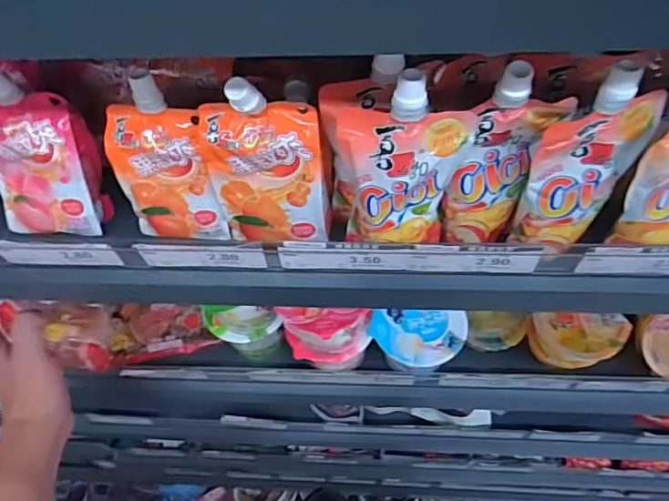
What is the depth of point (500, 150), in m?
0.35
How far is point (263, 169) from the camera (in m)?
0.36
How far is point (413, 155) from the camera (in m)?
0.35
